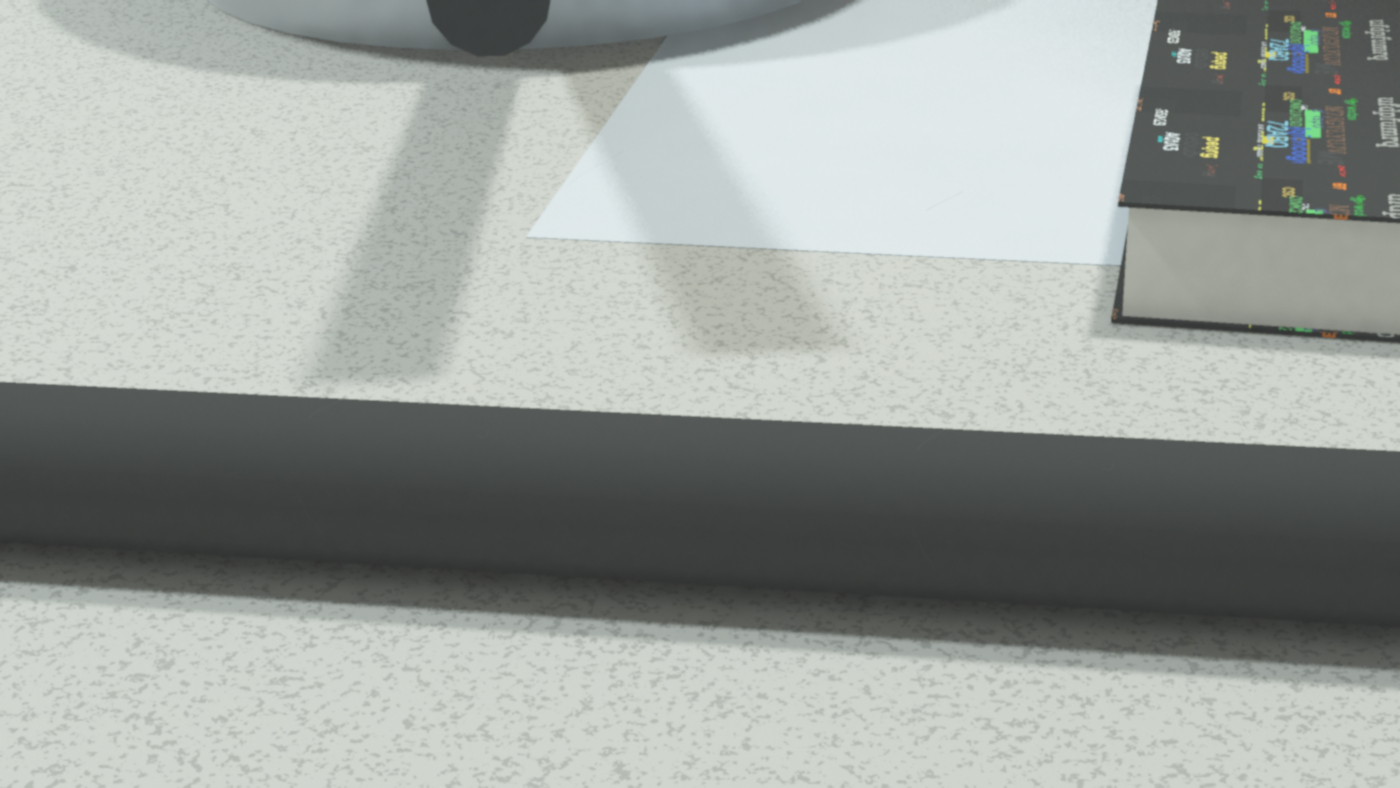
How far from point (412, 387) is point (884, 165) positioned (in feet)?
0.476

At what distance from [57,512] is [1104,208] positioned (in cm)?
23.5

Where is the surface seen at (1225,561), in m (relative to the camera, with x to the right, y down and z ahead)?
(0.072, 0.023, 0.320)

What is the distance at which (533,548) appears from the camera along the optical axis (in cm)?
33.7

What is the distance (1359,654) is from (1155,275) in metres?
0.118

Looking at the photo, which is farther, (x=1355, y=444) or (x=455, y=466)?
(x=1355, y=444)

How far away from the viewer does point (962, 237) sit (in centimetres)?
47.4

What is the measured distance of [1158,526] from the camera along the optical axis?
1.051ft

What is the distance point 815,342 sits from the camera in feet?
1.402

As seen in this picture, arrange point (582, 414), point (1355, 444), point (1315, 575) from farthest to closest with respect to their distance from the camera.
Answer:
point (1355, 444) → point (582, 414) → point (1315, 575)

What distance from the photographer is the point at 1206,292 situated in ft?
1.400

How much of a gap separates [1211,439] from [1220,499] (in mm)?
69

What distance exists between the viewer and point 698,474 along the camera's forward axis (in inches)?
13.03

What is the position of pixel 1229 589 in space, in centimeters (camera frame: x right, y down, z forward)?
(7.3, 2.7, 32.2)

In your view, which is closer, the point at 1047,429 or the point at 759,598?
the point at 759,598

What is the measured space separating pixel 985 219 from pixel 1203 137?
0.165ft

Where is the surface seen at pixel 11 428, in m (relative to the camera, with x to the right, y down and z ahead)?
(-0.102, 0.005, 0.347)

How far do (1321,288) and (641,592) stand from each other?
151 millimetres

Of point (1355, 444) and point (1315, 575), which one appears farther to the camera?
point (1355, 444)

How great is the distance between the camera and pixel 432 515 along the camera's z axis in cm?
33.7

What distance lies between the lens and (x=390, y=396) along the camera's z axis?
1.344 feet

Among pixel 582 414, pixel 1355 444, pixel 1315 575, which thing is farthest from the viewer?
pixel 1355 444

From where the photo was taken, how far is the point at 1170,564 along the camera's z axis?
1.053 ft
